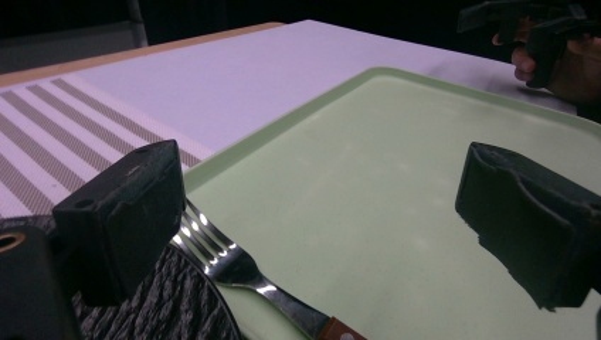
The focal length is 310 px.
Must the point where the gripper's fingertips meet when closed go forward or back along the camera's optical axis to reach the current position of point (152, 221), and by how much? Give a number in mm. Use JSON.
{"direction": "back", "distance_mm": 40}

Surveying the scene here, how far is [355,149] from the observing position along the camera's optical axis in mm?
263

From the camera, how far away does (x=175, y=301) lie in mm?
130

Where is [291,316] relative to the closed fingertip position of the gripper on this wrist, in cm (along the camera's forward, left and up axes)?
(2.8, 1.4, -6.5)

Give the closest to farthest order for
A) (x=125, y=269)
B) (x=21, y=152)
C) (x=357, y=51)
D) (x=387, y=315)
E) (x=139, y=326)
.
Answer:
(x=125, y=269), (x=139, y=326), (x=387, y=315), (x=21, y=152), (x=357, y=51)

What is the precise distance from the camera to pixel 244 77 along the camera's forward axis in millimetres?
387

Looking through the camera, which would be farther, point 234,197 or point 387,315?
point 234,197

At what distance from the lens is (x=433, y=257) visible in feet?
0.576

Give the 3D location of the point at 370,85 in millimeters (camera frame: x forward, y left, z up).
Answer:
(387, -88, 106)

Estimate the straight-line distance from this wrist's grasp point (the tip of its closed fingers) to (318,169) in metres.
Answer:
0.124

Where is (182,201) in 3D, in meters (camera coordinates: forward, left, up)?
(0.086, 0.033, -0.009)

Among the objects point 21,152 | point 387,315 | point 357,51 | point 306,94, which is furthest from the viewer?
point 357,51

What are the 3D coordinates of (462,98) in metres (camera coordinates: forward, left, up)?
(0.376, -0.199, 0.088)

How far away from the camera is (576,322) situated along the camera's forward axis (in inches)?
5.89

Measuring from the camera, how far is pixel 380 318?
0.144 m

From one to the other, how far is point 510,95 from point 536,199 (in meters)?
0.417

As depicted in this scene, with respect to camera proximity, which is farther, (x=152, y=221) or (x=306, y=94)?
(x=306, y=94)

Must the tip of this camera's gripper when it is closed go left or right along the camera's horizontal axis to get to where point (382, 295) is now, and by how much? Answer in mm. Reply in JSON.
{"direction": "right", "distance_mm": 31}

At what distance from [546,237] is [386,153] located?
204mm

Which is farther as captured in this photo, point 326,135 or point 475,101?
point 475,101

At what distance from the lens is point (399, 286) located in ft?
0.518

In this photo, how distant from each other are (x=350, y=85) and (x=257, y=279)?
0.903 ft

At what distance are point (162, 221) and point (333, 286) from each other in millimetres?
105

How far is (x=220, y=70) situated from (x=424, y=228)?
12.81 inches

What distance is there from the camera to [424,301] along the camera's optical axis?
15.2 centimetres

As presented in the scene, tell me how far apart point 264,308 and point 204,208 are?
0.253ft

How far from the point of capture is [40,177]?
0.207m
